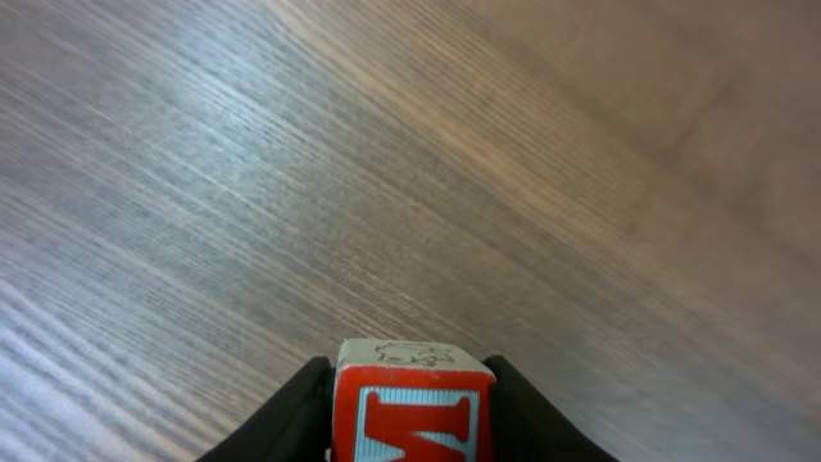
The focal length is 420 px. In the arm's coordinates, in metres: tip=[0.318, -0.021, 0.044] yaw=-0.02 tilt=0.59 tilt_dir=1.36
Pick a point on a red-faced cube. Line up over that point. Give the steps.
Red-faced cube: pixel (412, 416)
Going straight down, the gripper lands at: (408, 378)
Error right in the picture ~ -0.001 m
Error up in the picture ~ -0.003 m
Picture right, in the arm's axes = (cos(yaw), sin(yaw)) = (cos(-0.02), sin(-0.02)) = (1.000, -0.020)
Picture up, in the arm's axes = (-sin(yaw), cos(yaw)) = (0.020, 1.000)
Move = error right * picture right + error up * picture up = -0.001 * (1.000, -0.020) + (-0.003) * (0.020, 1.000) = (-0.001, -0.003) m
Target = tip + move = (0.318, -0.021) + (-0.001, -0.003) = (0.317, -0.024) m
Distance to move = sqrt((-0.001)**2 + (-0.003)**2) = 0.003 m
Lined up before moving (within 0.02 m)? 0.003 < 0.02, so yes
